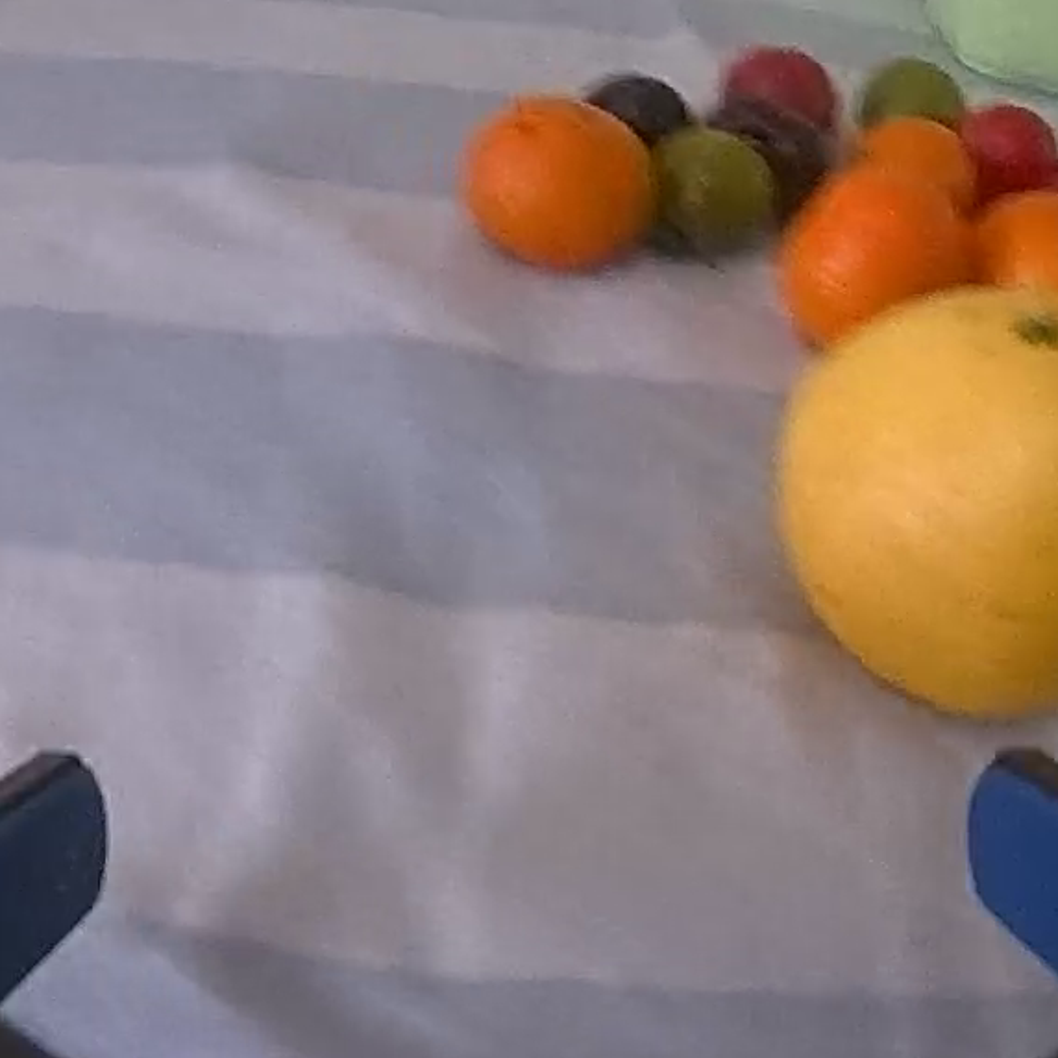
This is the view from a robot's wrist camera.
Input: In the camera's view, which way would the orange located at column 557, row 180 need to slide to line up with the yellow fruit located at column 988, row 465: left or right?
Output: Right
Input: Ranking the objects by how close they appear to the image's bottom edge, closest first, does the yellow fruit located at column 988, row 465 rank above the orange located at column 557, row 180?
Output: Yes
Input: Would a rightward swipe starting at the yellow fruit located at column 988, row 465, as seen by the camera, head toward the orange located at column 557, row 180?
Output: No
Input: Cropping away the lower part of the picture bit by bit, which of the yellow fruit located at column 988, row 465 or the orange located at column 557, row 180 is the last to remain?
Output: The orange
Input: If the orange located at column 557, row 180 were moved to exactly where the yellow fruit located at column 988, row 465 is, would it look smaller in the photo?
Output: No
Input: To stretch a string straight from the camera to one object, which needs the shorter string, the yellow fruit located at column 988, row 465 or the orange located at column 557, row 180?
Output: The yellow fruit
